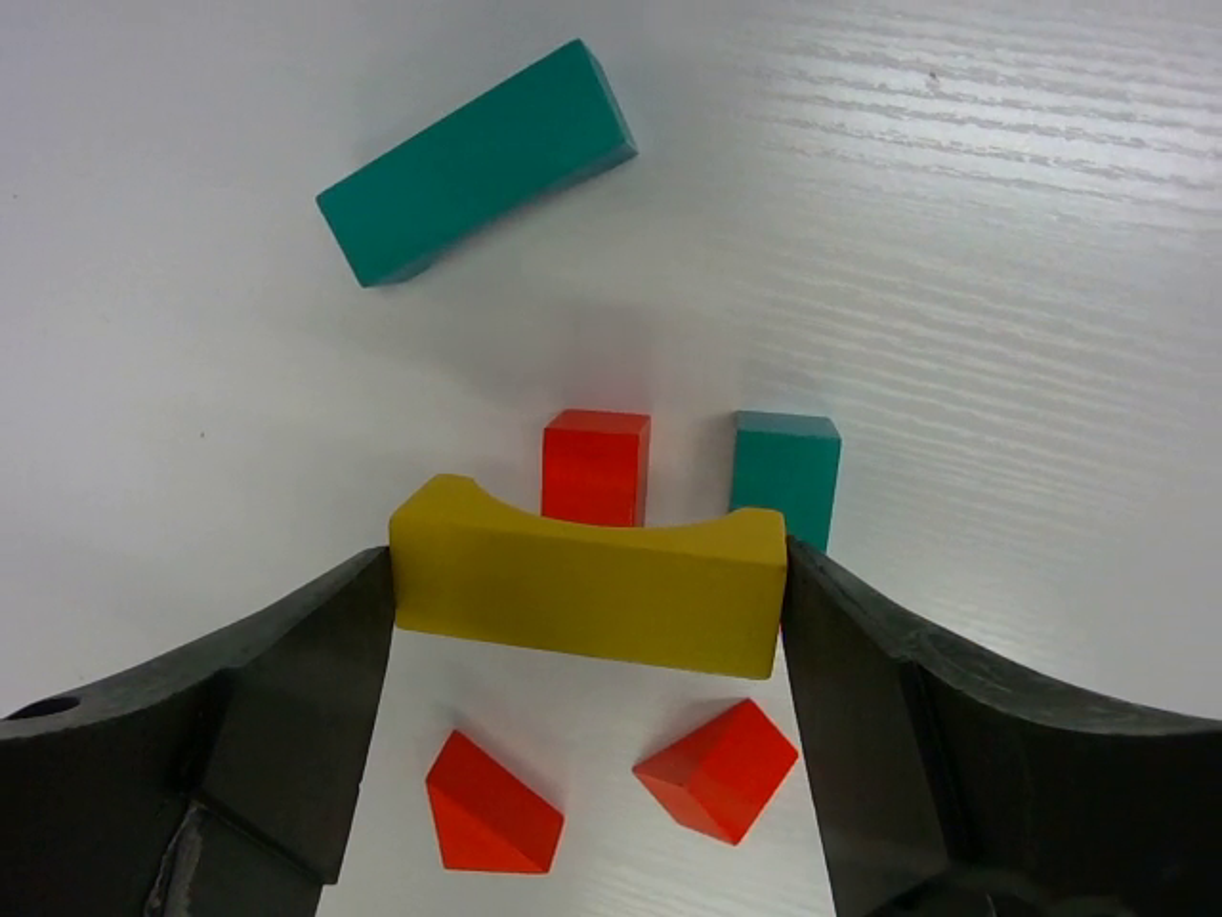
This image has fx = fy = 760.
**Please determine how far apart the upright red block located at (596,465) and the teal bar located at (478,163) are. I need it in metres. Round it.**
Around 0.08 metres

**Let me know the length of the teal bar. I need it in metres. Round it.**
Around 0.08 metres

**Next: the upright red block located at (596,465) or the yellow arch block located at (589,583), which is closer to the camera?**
The yellow arch block

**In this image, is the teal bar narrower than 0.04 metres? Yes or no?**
Yes

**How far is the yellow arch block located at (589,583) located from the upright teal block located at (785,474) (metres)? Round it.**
Around 0.07 metres

